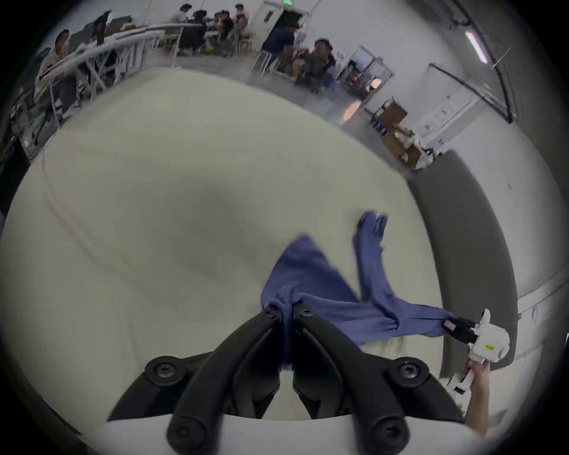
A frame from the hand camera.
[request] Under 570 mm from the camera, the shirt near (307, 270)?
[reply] yes
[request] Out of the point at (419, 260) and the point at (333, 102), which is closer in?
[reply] the point at (419, 260)
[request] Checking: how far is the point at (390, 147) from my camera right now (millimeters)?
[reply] 3541 mm
